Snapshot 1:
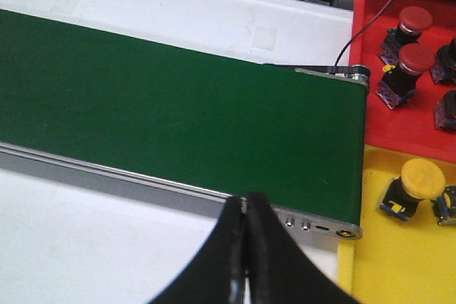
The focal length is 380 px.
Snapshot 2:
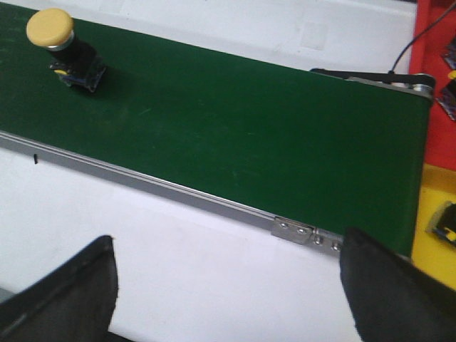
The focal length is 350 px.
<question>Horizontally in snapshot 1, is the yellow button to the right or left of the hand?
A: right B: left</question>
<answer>A</answer>
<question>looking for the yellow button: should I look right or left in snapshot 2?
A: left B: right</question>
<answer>A</answer>
